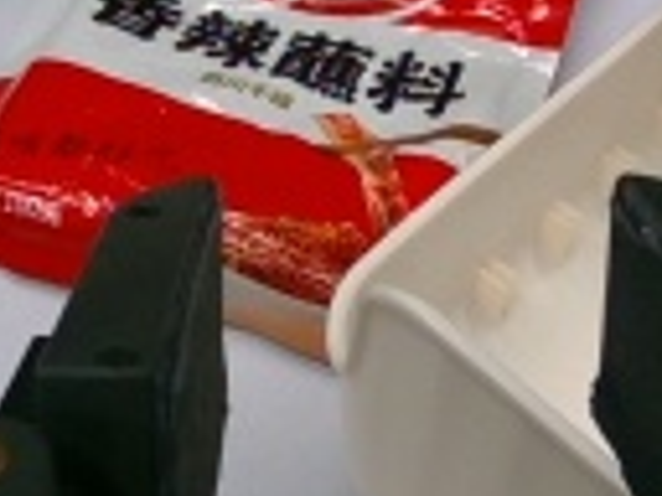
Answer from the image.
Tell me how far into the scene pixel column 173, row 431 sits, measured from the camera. I'd say 7.3cm.
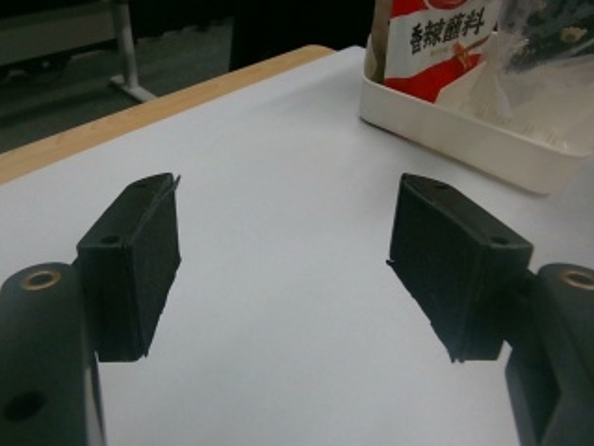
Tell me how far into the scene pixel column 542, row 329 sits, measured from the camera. I'd say 7.0cm.
